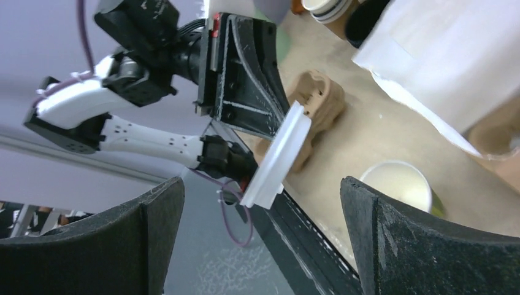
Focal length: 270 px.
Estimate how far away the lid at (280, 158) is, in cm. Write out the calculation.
True size ≈ 1.9 cm
Edge pixels: (266, 151), (293, 165)
Size in the image = √((293 − 266)² + (165 − 151)²) = 30 px
Distance from the camera = focal length × true size / size in the image = 270 × 1.9 / 30 = 17.1 cm
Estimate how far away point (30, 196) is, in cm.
77.8
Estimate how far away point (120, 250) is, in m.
0.084
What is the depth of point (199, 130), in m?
0.925
